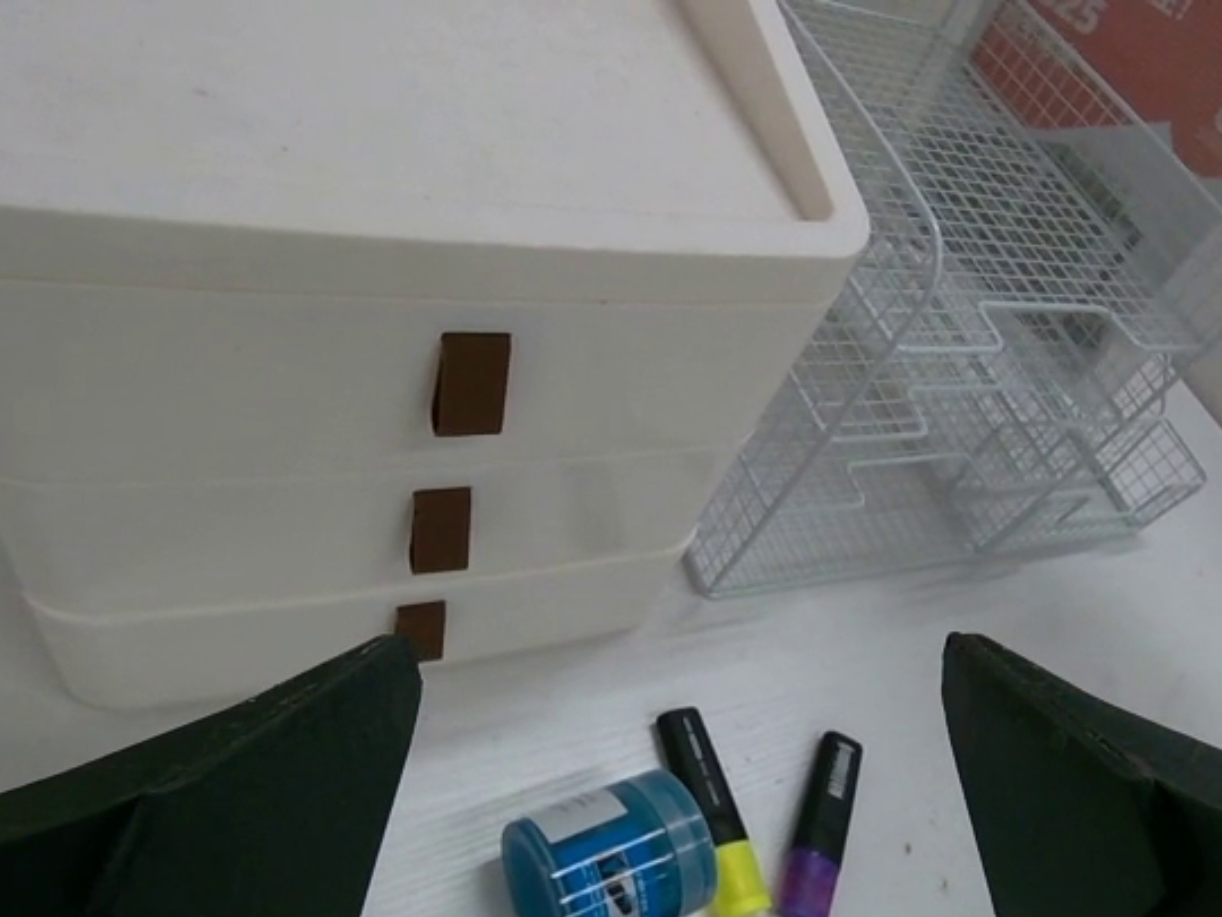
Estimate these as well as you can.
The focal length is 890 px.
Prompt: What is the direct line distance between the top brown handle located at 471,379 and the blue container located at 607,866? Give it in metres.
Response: Looks like 0.195 metres.

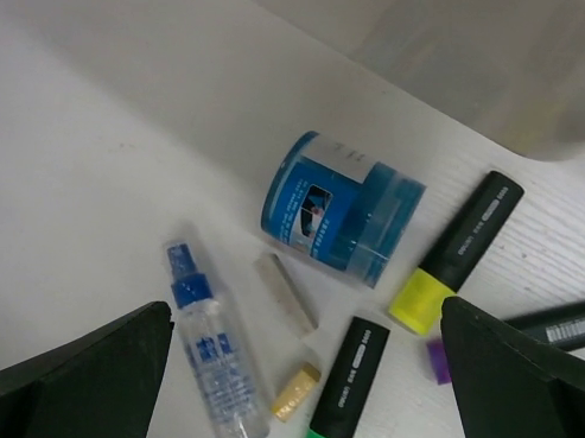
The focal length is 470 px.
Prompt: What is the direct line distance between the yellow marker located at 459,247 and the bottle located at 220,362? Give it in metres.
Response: Looks like 0.157 metres.

